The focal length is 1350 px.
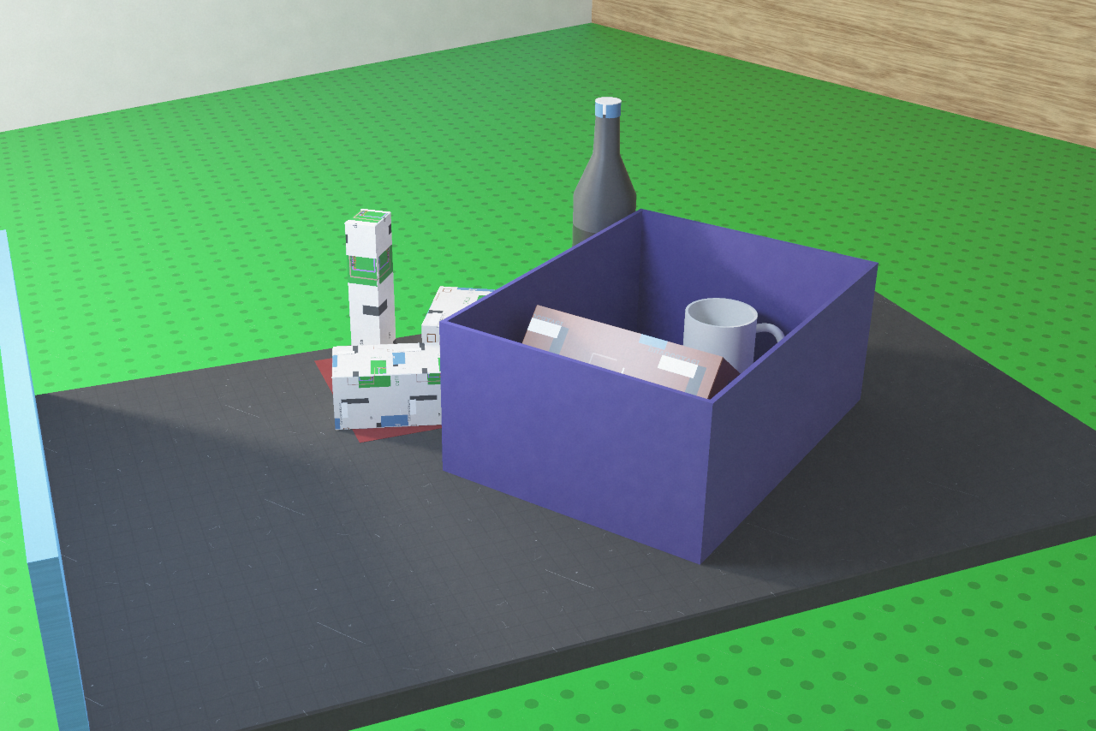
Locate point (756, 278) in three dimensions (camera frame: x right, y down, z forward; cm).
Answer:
(24.2, -10.1, 156.5)

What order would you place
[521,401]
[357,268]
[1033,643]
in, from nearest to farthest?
[521,401], [357,268], [1033,643]

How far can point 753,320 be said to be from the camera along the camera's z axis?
4.945ft

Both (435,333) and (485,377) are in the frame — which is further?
(435,333)

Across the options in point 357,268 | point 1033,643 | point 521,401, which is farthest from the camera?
point 1033,643

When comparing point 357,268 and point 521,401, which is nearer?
point 521,401

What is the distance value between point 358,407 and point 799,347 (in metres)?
0.48

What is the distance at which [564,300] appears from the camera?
151.3 centimetres

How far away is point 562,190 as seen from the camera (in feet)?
13.72

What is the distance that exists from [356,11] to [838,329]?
439.3cm

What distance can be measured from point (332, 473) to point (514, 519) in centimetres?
20.6

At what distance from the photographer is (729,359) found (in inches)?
59.38

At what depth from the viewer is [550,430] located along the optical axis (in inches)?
50.94

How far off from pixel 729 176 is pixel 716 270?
2805mm

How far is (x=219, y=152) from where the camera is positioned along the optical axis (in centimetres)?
447.1

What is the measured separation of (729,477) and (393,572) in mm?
325

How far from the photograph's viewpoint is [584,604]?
1.20m

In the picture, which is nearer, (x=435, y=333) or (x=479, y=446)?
(x=479, y=446)

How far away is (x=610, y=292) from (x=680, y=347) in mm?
290

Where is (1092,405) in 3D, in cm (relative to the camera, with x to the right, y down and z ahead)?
(119.3, 8.7, 295.2)

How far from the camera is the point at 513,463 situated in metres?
1.34

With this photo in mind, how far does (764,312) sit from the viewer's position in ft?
5.17

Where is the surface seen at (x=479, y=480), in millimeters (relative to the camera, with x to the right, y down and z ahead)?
(-70, 118, 1374)
